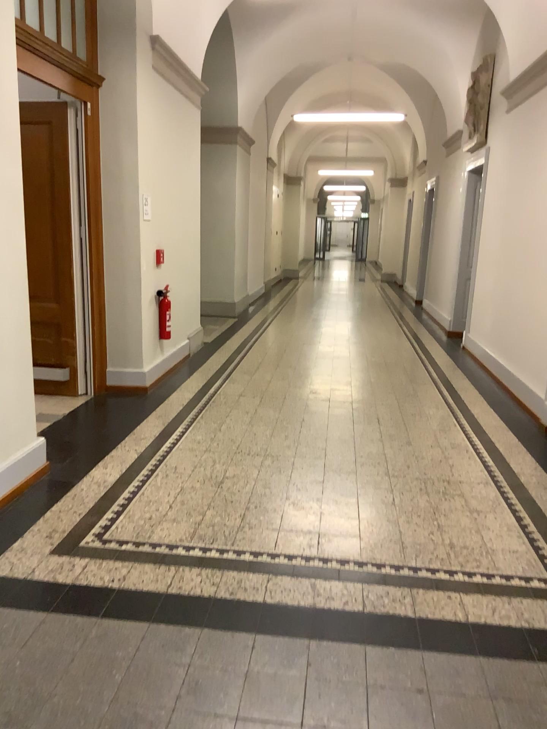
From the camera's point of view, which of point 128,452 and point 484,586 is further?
point 128,452

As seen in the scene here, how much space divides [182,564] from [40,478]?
1287mm

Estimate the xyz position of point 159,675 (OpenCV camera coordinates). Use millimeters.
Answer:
(-376, 1062, 2018)

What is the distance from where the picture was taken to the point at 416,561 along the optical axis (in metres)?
2.78

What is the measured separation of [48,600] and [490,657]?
1680mm

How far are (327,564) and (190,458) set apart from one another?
143 centimetres

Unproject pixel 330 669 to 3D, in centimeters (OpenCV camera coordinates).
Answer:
(20, 107, 208)

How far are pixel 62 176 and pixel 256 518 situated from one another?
336 cm

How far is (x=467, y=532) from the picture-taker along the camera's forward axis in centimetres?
307

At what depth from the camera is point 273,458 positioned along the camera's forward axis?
394cm

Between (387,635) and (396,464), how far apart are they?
1.74m

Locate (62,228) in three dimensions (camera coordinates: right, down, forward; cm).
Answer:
(-172, -106, 498)

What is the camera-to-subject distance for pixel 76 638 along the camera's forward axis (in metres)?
2.19

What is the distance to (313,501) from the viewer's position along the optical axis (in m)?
3.35

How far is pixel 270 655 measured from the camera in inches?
84.0

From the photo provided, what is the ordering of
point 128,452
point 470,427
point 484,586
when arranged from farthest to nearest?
point 470,427 > point 128,452 > point 484,586

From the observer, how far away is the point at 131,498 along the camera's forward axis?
332 cm

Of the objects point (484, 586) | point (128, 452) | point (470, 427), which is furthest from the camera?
point (470, 427)

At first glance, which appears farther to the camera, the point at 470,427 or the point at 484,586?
the point at 470,427

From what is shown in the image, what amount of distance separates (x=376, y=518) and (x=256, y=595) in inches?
37.0

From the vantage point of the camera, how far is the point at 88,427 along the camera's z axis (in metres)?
4.42

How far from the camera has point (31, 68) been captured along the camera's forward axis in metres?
3.90
